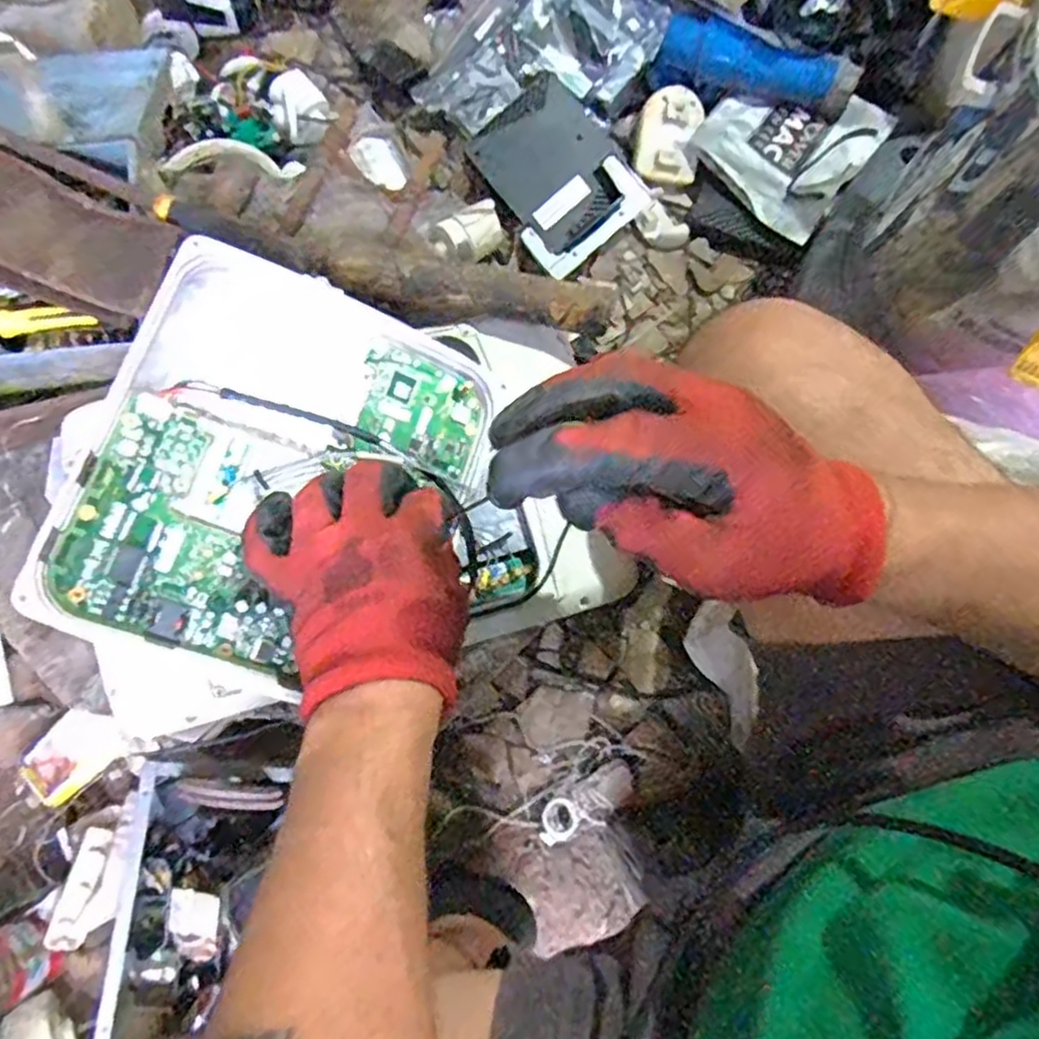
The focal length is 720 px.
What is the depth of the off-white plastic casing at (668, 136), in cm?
93.1
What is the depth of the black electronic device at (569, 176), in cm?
91.5
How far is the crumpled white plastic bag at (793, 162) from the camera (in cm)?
90.8
